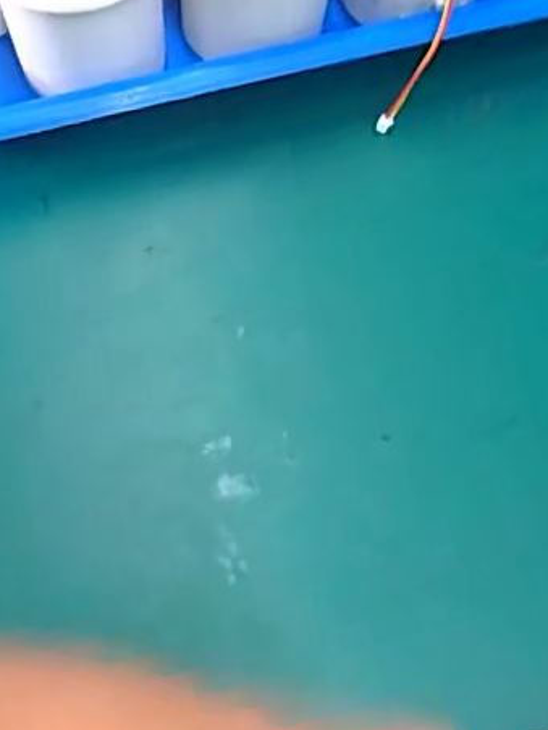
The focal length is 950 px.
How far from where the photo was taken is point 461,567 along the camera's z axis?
0.277 m

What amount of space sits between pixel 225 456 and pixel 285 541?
30 mm

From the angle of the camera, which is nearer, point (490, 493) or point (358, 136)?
point (490, 493)

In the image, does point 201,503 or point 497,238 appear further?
point 497,238

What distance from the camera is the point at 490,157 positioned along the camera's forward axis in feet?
1.096

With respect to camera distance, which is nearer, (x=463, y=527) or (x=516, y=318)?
(x=463, y=527)

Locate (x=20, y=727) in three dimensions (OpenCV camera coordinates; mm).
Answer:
(-36, 51, 134)

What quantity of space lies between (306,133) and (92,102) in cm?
7.4

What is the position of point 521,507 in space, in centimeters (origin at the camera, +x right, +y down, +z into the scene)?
(7.4, 4.3, 28.6)

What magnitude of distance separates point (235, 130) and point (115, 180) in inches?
1.77

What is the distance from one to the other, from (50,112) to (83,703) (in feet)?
0.684

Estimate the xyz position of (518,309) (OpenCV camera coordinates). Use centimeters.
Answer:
(8.0, -1.8, 31.4)

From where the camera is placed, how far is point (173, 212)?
0.317 meters

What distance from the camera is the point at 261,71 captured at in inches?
12.06

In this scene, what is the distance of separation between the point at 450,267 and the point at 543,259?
0.033 metres

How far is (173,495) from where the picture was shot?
0.896 feet

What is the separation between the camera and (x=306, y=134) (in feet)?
1.065

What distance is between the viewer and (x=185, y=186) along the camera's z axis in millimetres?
322

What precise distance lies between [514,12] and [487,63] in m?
0.029

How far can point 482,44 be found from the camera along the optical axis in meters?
0.349

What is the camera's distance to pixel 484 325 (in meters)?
0.310
